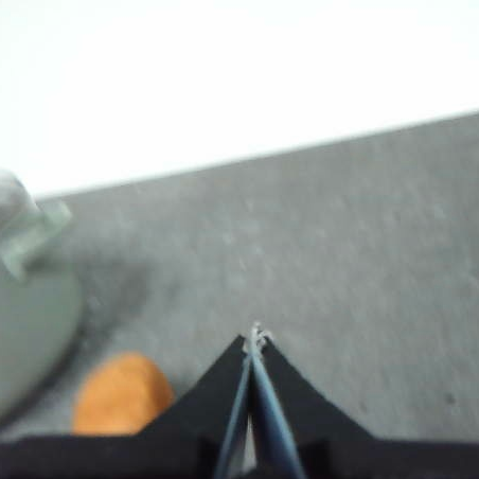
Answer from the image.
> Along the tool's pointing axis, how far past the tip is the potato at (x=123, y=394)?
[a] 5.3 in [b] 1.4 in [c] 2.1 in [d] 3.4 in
[a] 5.3 in
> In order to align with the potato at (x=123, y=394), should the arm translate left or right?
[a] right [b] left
[b] left
